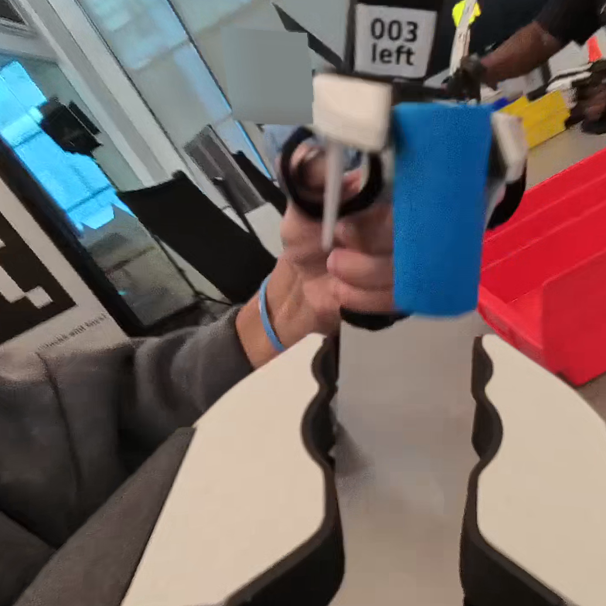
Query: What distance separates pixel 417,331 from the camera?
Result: 0.578 m
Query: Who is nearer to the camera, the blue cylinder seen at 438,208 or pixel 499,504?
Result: Pixel 499,504
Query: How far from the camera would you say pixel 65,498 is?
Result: 0.387 m
